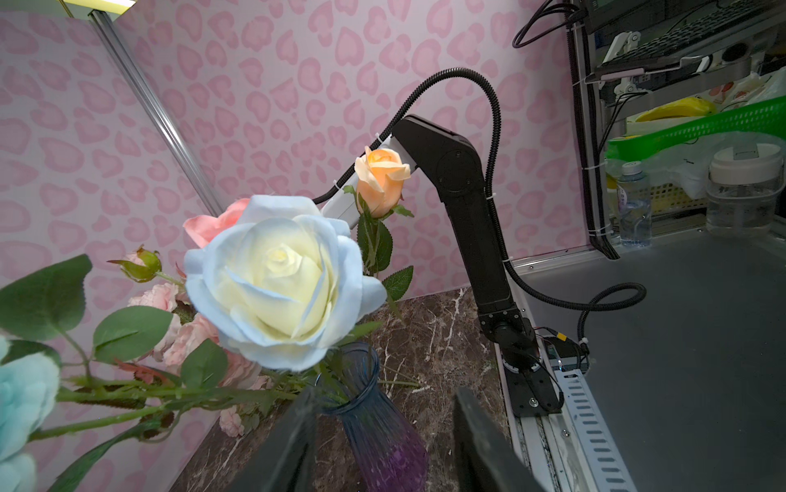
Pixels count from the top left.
As seen in the photo, from the white rose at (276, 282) the gripper is off to the right.
The position of the vase at (386, 443), relative to the white rose at (276, 282) in the camera's left/right, up/down and forward/back directions, is 48 mm to the right, 236 mm down and 257 mm forward.
